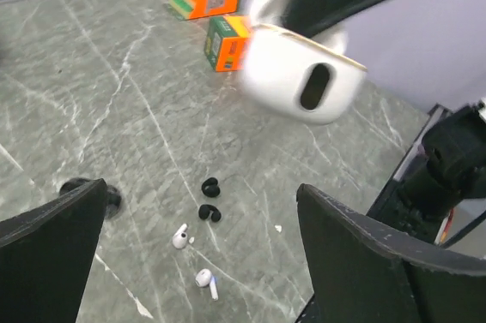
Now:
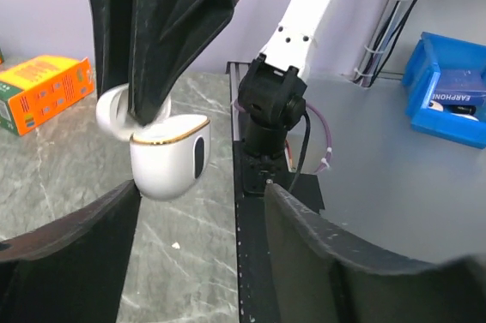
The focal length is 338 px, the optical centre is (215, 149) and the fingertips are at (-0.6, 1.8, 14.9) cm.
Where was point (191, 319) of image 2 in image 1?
[251, 292]
